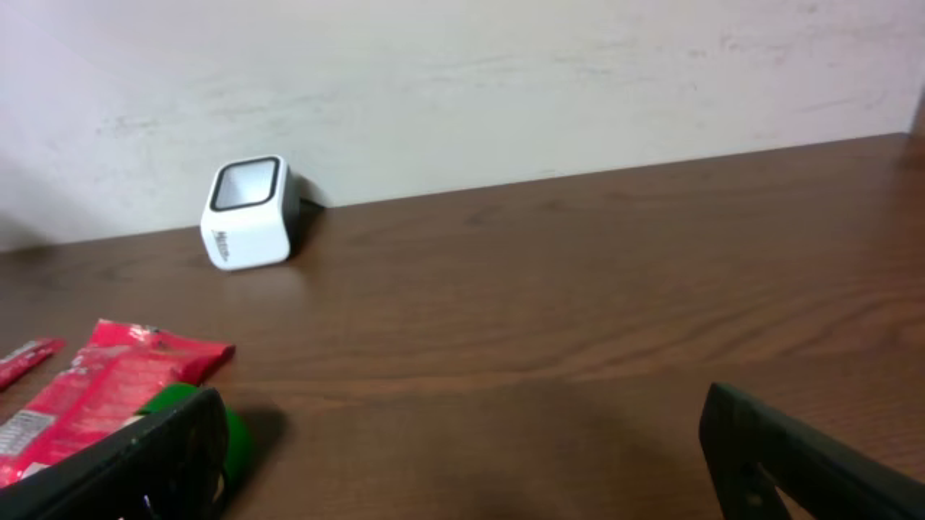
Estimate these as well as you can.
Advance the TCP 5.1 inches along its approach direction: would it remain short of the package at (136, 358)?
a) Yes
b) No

a

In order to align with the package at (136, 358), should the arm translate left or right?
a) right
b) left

b

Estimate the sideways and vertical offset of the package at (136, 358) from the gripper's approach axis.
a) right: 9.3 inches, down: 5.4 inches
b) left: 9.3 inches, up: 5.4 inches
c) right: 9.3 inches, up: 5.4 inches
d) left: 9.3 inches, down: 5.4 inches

d

